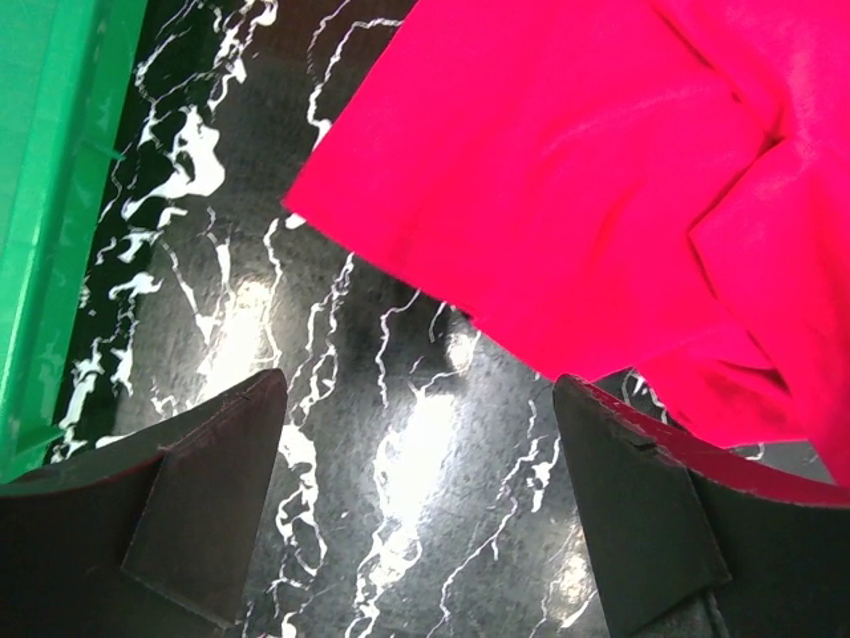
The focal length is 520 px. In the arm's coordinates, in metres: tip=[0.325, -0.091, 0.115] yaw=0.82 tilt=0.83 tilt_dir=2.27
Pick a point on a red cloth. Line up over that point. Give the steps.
Red cloth: at (612, 178)
Where the gripper would land: (394, 353)
Gap right in the picture ≈ 0.108 m
Gap up in the picture ≈ 0.087 m
Picture right, in the arm's axes = (cos(yaw), sin(yaw)) = (cos(0.82), sin(0.82)) = (0.682, 0.731)
Picture up, in the arm's axes = (-sin(yaw), cos(yaw)) = (-0.731, 0.682)
Move = gap right × picture right + gap up × picture up = 0.108 × (0.682, 0.731) + 0.087 × (-0.731, 0.682) = (0.010, 0.138) m
Target = tip + move = (0.325, -0.091) + (0.010, 0.138) = (0.335, 0.047) m
Length of the move = √(0.010² + 0.138²) = 0.138 m
Lined up already (within 0.02 m)? 0.138 ≥ 0.02, so no
